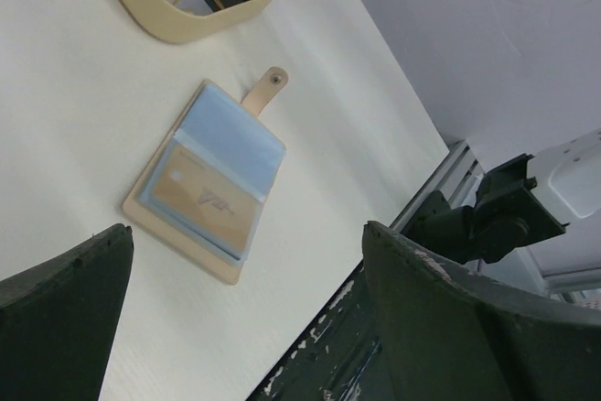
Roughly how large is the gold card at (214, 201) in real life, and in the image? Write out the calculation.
True size ≈ 8.6 cm
Edge pixels: (163, 168), (251, 226)
Size in pixels = √((251 − 163)² + (226 − 168)²) = 105 px
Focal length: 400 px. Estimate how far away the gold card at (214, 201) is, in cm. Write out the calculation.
Distance from the camera = focal length × true size ÷ size in pixels = 400 × 8.6 ÷ 105 = 32.8 cm
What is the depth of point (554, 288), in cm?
68.8
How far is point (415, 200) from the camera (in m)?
0.53
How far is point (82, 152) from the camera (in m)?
0.27
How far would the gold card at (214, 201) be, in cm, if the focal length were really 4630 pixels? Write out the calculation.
Distance from the camera = focal length × true size ÷ size in pixels = 4630 × 8.6 ÷ 105 = 379.2 cm
